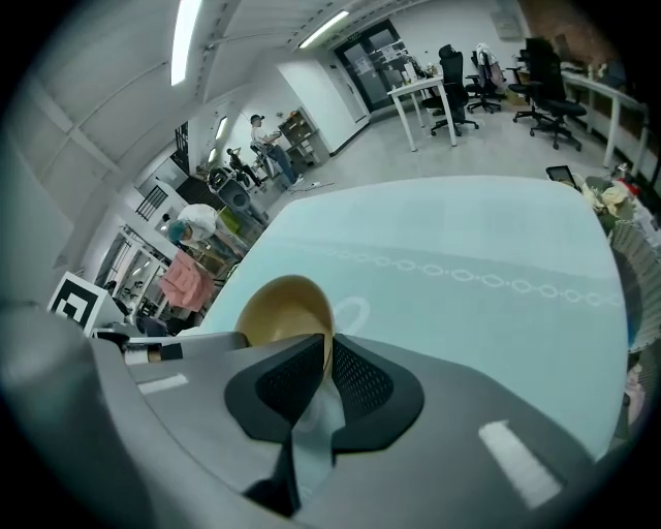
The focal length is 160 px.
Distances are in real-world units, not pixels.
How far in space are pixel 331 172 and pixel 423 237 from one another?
9.151ft

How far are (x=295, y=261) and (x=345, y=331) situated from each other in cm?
14.6

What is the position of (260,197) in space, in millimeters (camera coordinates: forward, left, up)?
(3813, 1912, 1619)

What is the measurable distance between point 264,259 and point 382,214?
0.247 metres

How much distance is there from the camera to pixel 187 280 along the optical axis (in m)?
1.573

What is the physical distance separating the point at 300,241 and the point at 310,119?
3.645 meters

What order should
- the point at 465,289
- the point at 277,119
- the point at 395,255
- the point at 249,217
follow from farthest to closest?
the point at 277,119 > the point at 249,217 > the point at 395,255 > the point at 465,289

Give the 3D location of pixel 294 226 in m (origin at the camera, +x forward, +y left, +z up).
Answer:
(0.329, 0.081, 0.068)

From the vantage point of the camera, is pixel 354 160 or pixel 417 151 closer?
pixel 417 151

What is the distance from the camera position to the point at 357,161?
2.202 m

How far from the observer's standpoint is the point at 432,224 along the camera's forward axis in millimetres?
156

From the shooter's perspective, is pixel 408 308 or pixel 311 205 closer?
pixel 408 308

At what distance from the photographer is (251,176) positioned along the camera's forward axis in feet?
12.820

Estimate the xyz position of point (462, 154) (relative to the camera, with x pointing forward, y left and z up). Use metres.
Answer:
(1.109, -1.291, 1.034)

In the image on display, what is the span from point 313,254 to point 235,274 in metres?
0.243

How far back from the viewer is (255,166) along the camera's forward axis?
153.59 inches

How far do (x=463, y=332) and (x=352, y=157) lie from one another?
2978mm

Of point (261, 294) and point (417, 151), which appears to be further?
point (417, 151)

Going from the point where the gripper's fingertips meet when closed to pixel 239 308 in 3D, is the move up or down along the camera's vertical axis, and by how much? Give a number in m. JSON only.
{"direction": "down", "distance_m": 0.042}

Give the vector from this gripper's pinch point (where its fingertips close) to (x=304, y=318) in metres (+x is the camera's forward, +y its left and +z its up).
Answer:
(0.036, 0.020, -0.005)

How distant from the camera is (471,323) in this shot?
0.089 metres

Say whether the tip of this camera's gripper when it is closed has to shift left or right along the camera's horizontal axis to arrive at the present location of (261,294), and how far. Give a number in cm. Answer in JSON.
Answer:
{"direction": "left", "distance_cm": 6.1}

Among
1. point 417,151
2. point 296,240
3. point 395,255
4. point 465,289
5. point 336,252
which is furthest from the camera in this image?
point 417,151

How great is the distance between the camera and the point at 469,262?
11.3 cm

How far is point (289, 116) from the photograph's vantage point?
2579 millimetres

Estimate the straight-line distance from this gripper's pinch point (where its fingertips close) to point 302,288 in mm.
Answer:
44

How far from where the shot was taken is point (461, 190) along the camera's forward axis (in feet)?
0.509
